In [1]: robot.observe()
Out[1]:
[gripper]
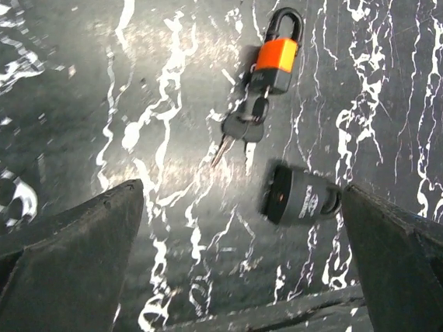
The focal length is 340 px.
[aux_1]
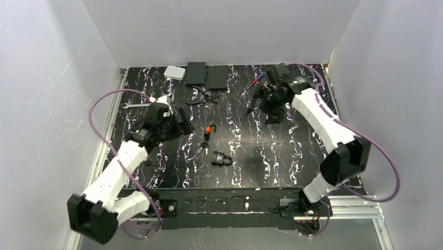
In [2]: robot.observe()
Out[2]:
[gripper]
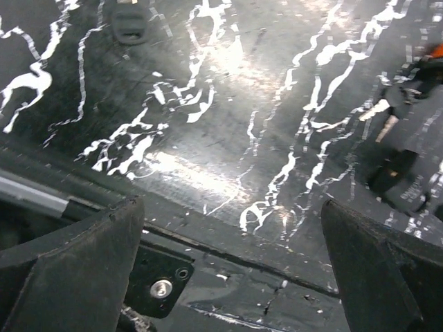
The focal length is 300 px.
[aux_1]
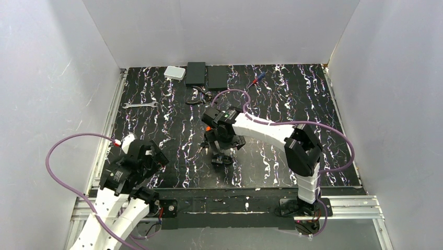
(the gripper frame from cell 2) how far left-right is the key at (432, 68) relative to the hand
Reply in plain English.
Compared with the fingertips, the key at (432, 68) sits off to the side by 195 millimetres right.
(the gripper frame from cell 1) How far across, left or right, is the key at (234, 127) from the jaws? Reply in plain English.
Laterally, the key at (234, 127) lies away from the gripper tips by 9 millimetres left.
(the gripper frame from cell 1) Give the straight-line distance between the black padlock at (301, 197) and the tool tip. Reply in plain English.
The gap between the jaw tips and the black padlock at (301, 197) is about 183 millimetres.
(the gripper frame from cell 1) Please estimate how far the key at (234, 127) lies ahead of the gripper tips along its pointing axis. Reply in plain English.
The approach depth from the fingertips to the key at (234, 127) is about 126 millimetres.
